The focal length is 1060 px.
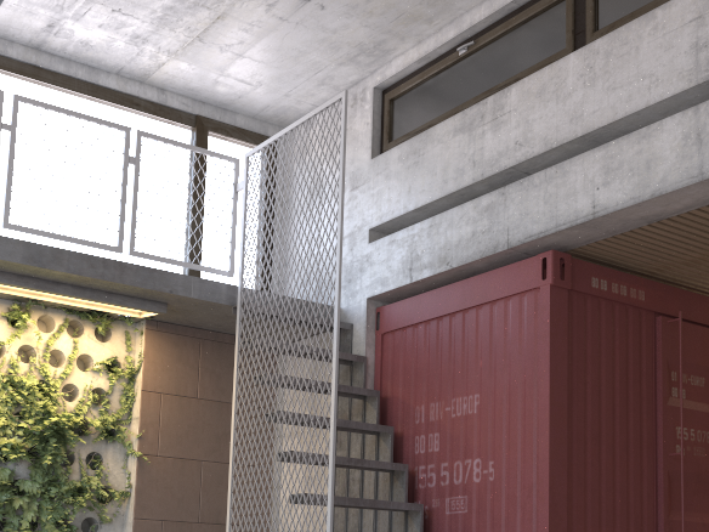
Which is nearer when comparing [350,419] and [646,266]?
[646,266]

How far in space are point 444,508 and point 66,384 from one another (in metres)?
3.10

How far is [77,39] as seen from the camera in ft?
28.1

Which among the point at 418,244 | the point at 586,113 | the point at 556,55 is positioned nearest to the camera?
the point at 586,113

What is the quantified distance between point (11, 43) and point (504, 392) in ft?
15.5

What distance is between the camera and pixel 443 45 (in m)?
8.19

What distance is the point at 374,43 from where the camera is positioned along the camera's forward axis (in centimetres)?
845

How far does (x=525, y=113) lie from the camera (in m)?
7.21

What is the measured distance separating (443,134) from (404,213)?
0.65 meters

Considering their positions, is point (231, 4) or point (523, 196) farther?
point (231, 4)

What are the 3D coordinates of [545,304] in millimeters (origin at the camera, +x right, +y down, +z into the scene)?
(1217, 246, 6802)

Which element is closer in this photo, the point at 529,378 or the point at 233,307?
the point at 529,378

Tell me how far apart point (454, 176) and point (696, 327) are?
2.02 meters

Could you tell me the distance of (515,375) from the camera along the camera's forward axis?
6.92 meters

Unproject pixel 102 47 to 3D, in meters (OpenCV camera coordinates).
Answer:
(-1.96, -1.67, 8.68)

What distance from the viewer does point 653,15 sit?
6.43 m

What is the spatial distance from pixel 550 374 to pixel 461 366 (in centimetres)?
89

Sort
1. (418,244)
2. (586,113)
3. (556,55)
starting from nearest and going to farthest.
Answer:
(586,113)
(556,55)
(418,244)

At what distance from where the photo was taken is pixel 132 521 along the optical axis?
8034 mm

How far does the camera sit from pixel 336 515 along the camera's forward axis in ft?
26.5

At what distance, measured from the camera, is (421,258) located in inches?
309

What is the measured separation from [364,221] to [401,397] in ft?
4.93

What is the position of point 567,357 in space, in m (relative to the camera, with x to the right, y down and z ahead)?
(1.36, 0.58, 6.76)
